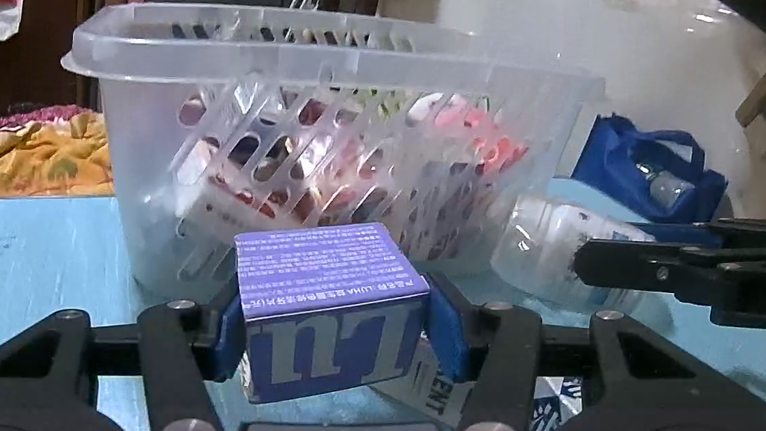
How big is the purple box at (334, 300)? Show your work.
Actual size ≈ 4.9 cm
Edges: (328, 226), (343, 388)
Size in the image = √((343 − 328)² + (388 − 226)²) = 163 px
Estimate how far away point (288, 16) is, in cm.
36.1
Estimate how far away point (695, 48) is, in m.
0.659
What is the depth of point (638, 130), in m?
0.771
